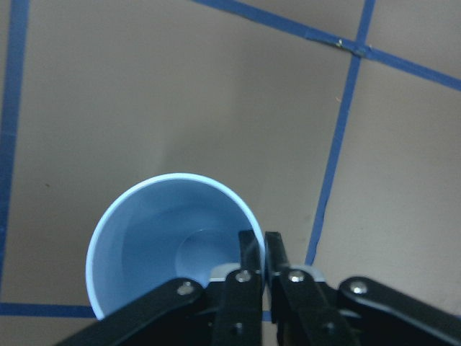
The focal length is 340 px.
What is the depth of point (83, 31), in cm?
21.4
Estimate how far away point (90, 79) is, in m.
0.220
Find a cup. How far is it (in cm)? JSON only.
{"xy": [173, 226], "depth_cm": 22.1}
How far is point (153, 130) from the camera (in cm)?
23.7
